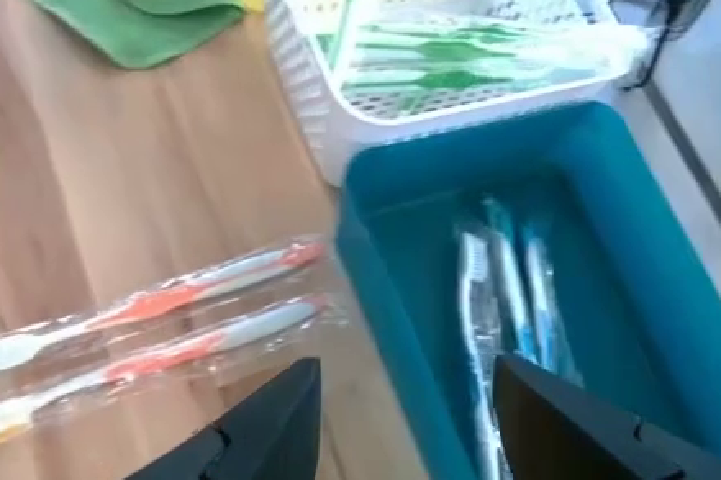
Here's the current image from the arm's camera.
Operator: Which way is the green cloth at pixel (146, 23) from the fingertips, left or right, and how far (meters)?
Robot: left 0.148 meters
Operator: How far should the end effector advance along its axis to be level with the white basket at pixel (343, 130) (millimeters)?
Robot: 177 millimeters
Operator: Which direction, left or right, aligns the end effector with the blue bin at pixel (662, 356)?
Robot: right
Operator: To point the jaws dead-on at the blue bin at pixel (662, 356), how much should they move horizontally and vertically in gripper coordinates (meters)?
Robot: right 0.178 meters and down 0.107 meters
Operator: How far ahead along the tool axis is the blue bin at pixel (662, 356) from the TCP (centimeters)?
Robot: 20.4 centimeters
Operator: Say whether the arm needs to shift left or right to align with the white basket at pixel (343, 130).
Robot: left
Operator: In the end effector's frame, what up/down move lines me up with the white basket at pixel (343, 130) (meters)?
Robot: up 0.034 meters
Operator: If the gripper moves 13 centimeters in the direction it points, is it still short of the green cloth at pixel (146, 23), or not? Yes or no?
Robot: yes
